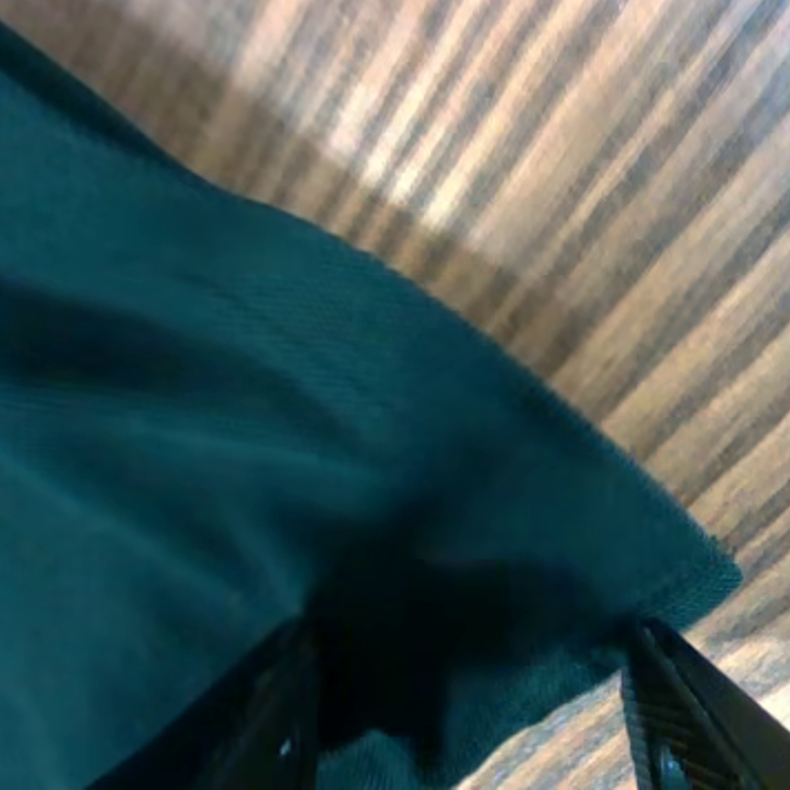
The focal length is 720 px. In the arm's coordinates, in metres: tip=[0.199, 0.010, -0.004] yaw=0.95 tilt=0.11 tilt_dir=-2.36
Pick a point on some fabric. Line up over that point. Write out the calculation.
Fabric: at (156, 436)
Going straight down, the gripper lands at: (490, 625)
Gap right in the picture ≈ -0.046 m
Gap up in the picture ≈ 0.026 m
Picture right, in the arm's axes = (cos(yaw), sin(yaw)) = (cos(0.95), sin(0.95)) = (0.582, 0.813)
Picture up, in the arm's axes = (-sin(yaw), cos(yaw)) = (-0.813, 0.582)
Move = gap right · picture right + gap up · picture up = -0.046 · (0.582, 0.813) + 0.026 · (-0.813, 0.582) = (-0.048, -0.022) m
New position = tip + move = (0.199, 0.010) + (-0.048, -0.022) = (0.151, -0.012) m
Distance to move = √((-0.048)² + (-0.022)²) = 0.053 m
Lined up to begin with (within 0.02 m)? 0.053 ≥ 0.02, so no
